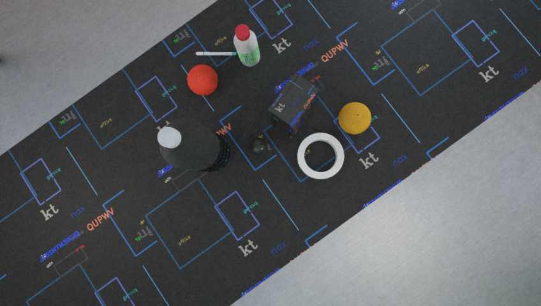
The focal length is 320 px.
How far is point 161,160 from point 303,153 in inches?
13.60

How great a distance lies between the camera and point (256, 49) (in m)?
0.720

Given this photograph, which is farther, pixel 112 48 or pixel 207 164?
pixel 112 48

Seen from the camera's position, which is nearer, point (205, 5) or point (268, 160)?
point (268, 160)

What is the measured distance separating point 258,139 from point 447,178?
107.2 centimetres

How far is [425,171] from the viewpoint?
1.430 meters

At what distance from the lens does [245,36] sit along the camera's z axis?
65.7 centimetres

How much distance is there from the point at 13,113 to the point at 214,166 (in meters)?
1.464

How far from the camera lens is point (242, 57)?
74.2 centimetres

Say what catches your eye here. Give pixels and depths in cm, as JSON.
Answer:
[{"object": "pen", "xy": [215, 53], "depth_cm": 79.1}, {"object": "bottle", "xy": [246, 45], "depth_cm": 68.4}, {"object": "box", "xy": [293, 104], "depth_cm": 60.9}]

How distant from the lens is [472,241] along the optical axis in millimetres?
1394

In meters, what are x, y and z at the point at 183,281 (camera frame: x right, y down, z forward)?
(-0.205, 0.302, 0.755)

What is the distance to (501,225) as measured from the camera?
139.3cm

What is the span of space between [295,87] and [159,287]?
558mm

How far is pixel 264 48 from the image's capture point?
2.602 feet

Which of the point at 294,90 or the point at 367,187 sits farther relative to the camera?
the point at 367,187

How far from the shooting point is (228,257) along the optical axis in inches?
29.70

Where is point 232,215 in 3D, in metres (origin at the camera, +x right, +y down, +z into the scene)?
(-0.090, 0.148, 0.762)
